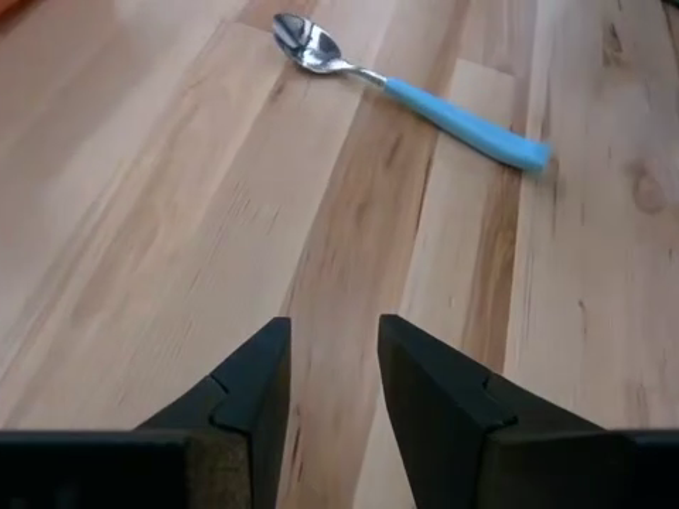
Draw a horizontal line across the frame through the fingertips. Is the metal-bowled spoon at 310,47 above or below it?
above

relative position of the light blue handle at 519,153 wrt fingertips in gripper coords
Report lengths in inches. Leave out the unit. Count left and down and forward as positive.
-3.7, -1.1, 4.9

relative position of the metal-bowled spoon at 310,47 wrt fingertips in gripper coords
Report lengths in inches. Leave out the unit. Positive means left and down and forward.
0.2, -3.1, 6.5

